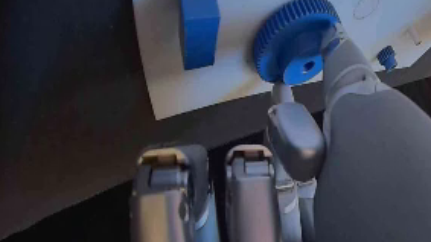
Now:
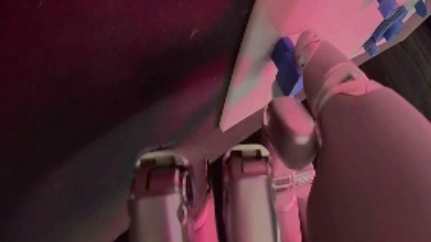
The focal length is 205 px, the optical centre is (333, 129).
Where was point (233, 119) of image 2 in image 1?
[174, 108]
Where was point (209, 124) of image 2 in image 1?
[137, 103]
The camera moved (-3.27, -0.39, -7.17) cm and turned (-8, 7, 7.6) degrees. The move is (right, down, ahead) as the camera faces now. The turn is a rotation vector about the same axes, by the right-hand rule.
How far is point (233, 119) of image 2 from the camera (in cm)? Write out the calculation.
Match in image 1: (174, 108)
Lens distortion: too large to triangulate
Depth ≈ 16.9 cm
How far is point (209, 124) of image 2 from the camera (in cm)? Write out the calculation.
Match in image 1: (137, 103)
Lens distortion: too large to triangulate
Depth ≈ 14.6 cm
